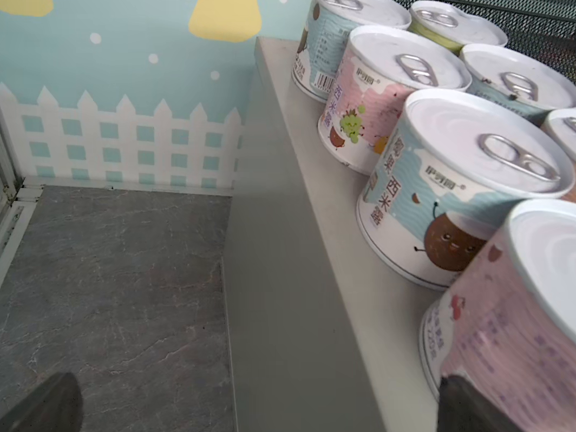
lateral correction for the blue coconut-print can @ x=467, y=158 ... right
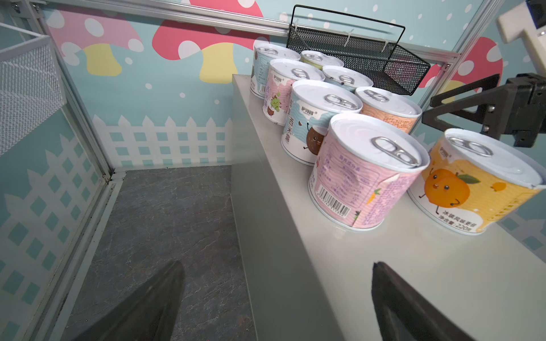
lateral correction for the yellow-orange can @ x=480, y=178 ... right
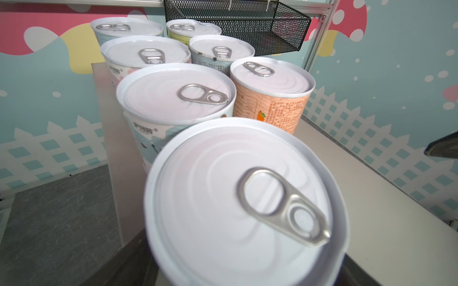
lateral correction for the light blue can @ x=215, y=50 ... left
